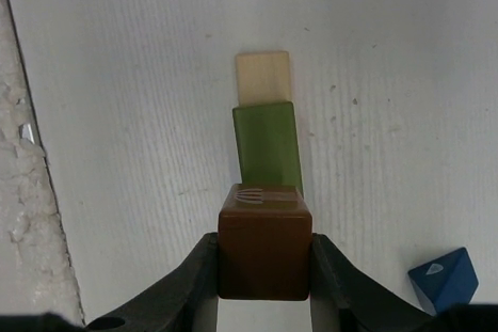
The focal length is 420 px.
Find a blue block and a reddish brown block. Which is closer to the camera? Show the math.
Blue block: at (445, 282), depth ≈ 25.2 cm
Reddish brown block: at (264, 220), depth ≈ 13.2 cm
Compare the depths: 13.2 < 25.2
Closer to the camera: reddish brown block
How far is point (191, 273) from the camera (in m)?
0.10
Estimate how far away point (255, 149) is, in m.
0.20
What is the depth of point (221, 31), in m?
0.23
